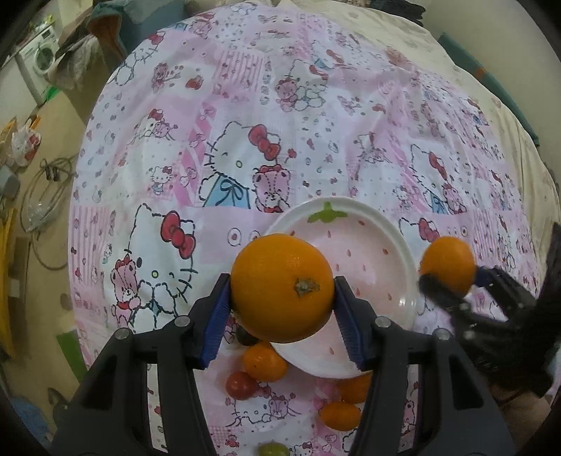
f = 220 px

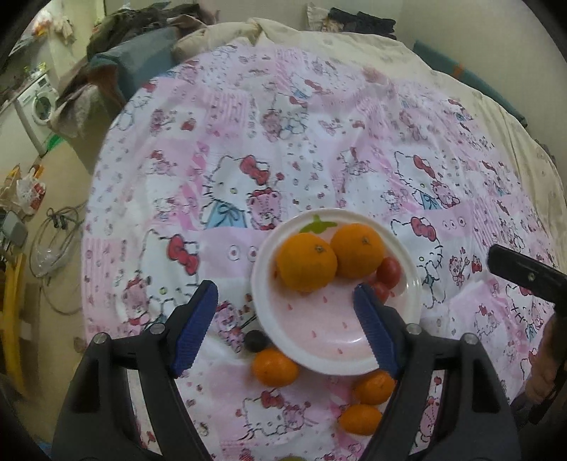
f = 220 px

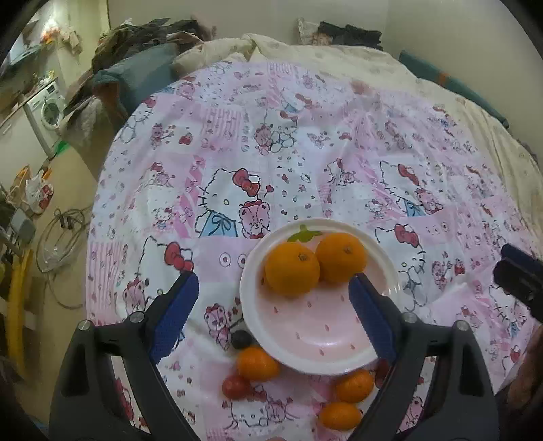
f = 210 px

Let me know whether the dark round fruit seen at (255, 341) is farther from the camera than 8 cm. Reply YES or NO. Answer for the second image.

YES.

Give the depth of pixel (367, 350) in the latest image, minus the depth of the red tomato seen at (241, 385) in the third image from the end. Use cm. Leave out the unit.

2.4

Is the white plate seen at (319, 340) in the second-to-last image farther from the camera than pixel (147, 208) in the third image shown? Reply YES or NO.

NO.

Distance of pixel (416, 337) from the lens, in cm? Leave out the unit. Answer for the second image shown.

6.3

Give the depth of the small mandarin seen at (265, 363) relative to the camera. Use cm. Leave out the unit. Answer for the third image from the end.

15.8

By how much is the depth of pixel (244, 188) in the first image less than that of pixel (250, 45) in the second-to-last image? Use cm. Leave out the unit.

28.4

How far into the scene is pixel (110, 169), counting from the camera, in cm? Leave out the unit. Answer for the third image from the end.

21.3

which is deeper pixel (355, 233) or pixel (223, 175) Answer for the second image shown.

pixel (223, 175)

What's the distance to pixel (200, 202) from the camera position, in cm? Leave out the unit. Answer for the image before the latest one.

26.3

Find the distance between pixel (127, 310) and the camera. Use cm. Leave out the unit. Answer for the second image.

17.9

